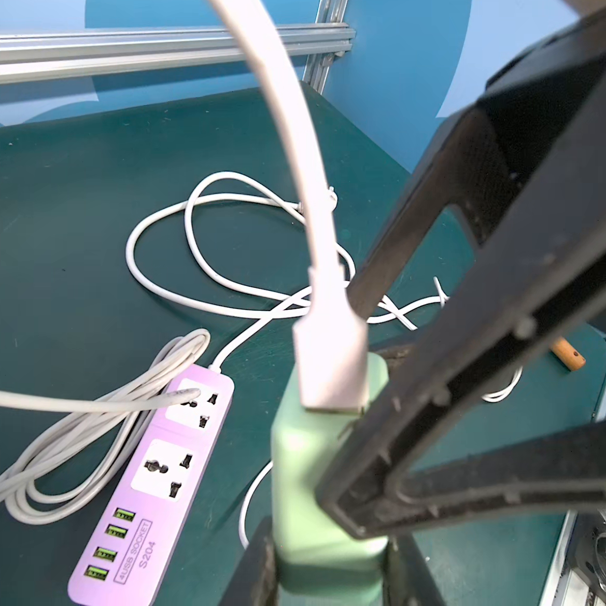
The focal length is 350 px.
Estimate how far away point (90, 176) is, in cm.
38.2
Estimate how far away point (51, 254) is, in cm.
32.4
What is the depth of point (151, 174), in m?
0.412
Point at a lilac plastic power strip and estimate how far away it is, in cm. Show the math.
Location: (120, 570)
Endpoints: (123, 475), (189, 508)
Apparent size = √((189 - 123)² + (508 - 475)²) = 74 px
Physical size ≈ 4.9 cm
Distance from the camera = focal length · physical size / apparent size = 350 · 4.9 / 74 = 23.2 cm
